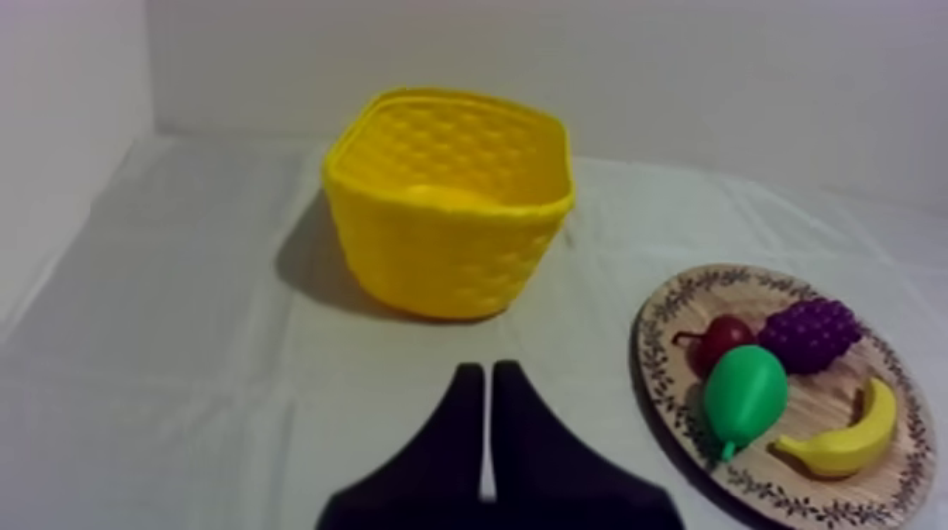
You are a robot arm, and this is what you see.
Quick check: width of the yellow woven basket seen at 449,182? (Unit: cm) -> It's about 17.3 centimetres across.
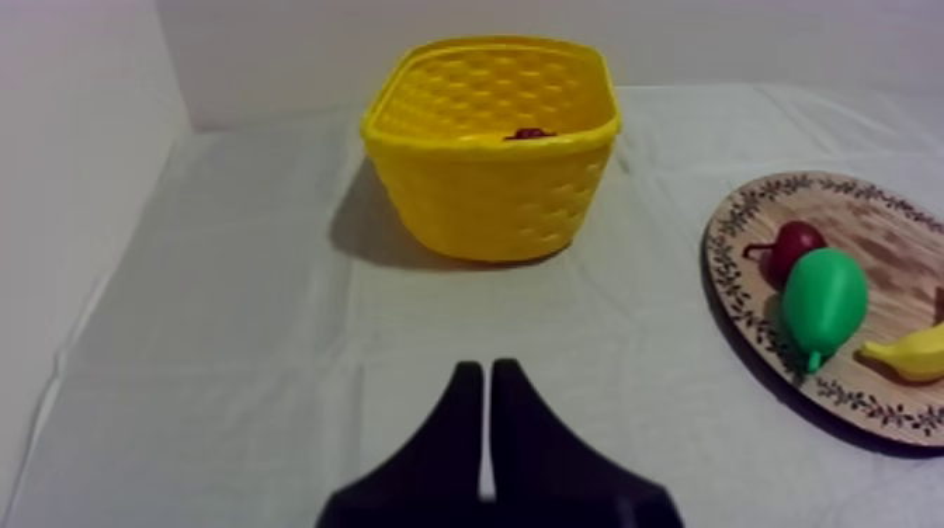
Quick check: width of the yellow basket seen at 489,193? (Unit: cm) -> It's about 17.1 centimetres across.
